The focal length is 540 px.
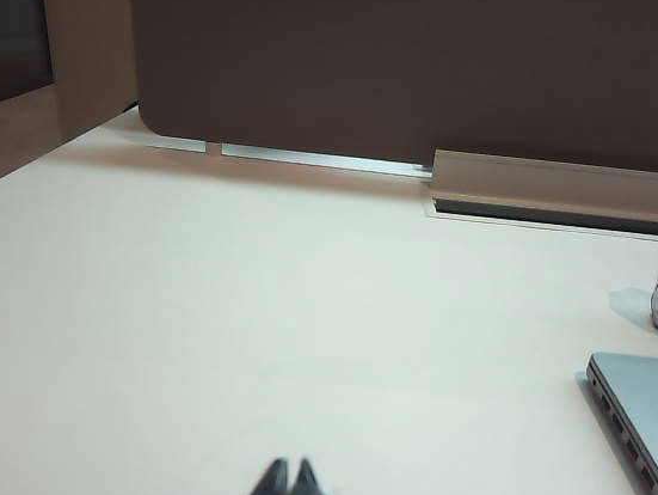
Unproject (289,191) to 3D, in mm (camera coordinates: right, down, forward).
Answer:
(-50, -71, 693)

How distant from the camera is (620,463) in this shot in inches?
12.64

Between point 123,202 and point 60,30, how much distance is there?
2.312m

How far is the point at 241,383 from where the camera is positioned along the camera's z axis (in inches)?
14.17

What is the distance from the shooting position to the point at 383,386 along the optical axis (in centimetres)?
36.7

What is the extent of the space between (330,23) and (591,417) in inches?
21.67

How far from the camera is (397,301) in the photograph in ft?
1.544

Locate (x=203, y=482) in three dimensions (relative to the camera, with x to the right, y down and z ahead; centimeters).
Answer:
(-6.6, 12.4, 28.7)

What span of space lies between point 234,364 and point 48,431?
11.6 centimetres

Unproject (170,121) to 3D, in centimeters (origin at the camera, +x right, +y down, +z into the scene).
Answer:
(-22.4, -17.8, 78.1)

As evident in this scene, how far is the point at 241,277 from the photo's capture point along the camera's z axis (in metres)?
0.485

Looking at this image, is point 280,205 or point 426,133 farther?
point 426,133

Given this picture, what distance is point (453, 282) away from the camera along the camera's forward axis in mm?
512

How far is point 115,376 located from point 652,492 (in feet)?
1.076

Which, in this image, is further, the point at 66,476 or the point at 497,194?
the point at 497,194

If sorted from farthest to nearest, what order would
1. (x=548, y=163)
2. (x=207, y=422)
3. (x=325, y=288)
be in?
(x=548, y=163), (x=325, y=288), (x=207, y=422)

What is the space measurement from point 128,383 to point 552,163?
1.971 feet

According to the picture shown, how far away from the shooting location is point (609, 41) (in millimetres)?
673

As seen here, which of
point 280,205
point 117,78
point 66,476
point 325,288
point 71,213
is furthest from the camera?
point 117,78

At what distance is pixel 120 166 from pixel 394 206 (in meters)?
0.361

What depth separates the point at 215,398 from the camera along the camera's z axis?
34.5 centimetres

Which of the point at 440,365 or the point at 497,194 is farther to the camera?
the point at 497,194

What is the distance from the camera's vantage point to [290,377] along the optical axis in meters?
0.369
